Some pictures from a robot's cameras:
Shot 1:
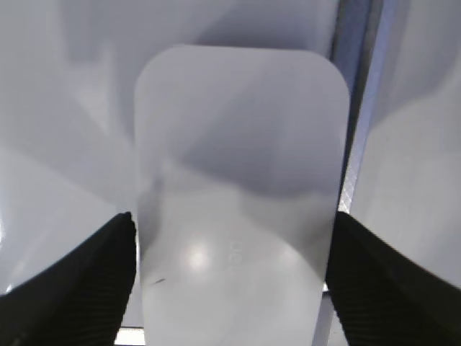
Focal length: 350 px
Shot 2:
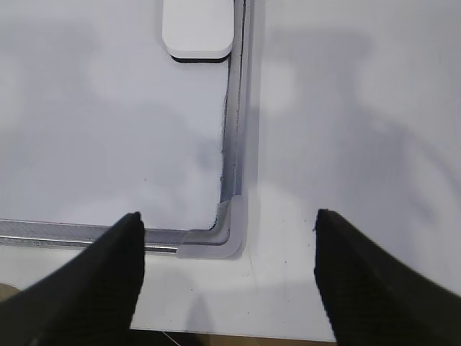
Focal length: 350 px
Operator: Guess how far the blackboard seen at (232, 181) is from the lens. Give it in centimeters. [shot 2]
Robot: about 27.7 cm
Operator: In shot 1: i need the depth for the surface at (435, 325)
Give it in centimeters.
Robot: about 6.1 cm
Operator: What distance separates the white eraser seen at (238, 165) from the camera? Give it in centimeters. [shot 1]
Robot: about 10.3 cm
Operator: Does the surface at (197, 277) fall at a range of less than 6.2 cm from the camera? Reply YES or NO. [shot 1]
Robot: NO
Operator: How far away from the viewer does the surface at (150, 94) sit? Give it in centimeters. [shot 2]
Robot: about 31.1 cm
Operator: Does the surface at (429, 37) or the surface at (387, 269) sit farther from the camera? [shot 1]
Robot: the surface at (429, 37)
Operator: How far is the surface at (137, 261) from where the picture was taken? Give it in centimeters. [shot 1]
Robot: about 11.9 cm
